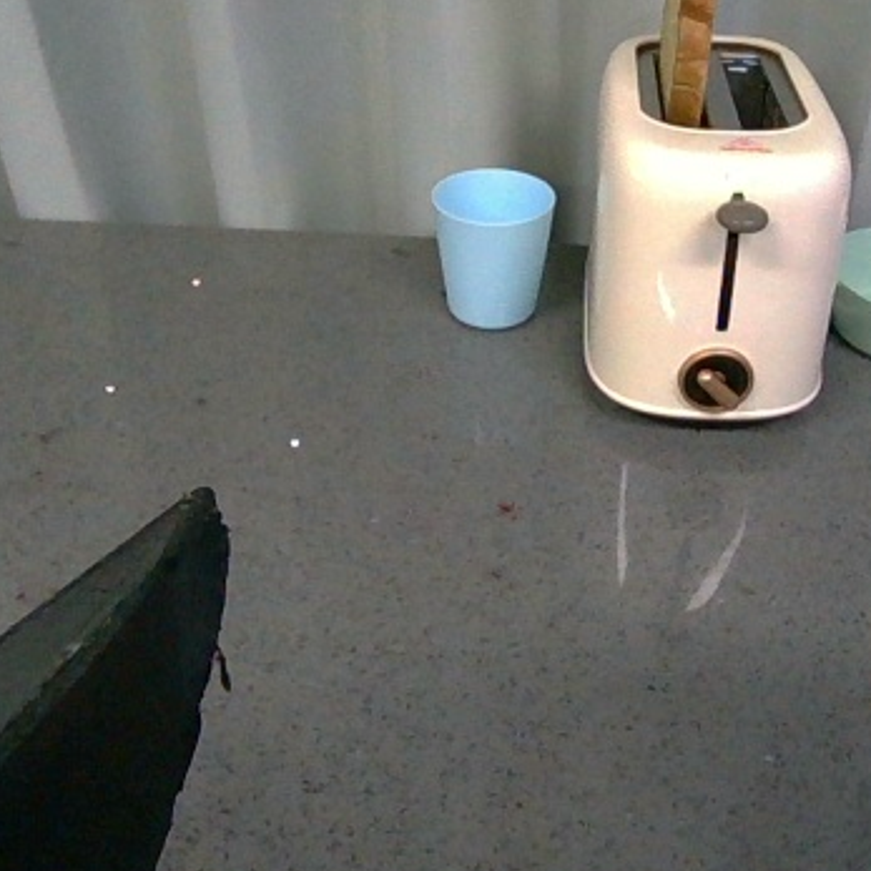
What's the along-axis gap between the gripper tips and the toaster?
~13.8in

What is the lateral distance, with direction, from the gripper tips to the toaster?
2.9in right

